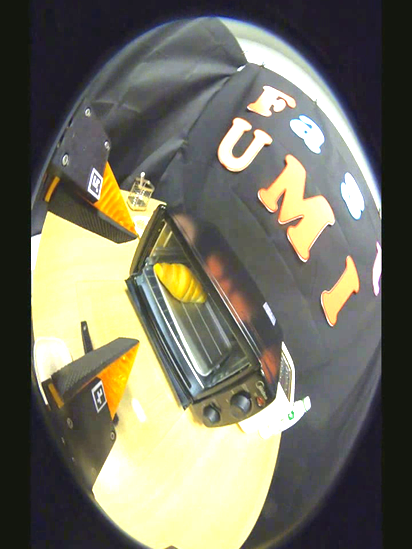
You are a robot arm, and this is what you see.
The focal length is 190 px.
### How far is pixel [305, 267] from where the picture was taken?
I'd say 648 mm.

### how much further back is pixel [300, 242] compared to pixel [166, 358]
Approximately 378 mm.

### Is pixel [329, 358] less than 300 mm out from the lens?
nope

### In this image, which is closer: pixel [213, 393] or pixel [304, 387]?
I'd say pixel [213, 393].

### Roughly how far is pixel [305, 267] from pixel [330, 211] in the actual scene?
Roughly 278 mm in a straight line.

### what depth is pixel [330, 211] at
Its depth is about 557 mm.

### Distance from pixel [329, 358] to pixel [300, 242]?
Somewhere around 522 mm.

